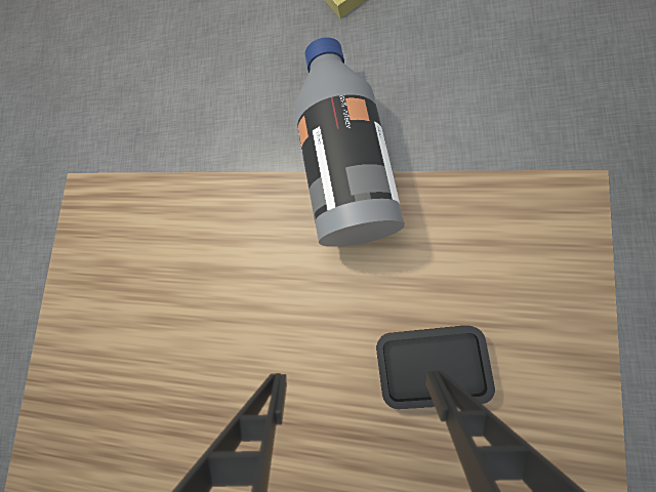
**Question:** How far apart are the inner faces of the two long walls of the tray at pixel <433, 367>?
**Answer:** 4.1 centimetres

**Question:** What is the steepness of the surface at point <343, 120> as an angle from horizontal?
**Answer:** 11°

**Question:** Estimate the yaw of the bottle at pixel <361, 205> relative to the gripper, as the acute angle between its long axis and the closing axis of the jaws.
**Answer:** 80°

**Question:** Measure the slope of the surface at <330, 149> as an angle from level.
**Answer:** 12°

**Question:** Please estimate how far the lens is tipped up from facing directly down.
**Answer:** 15°

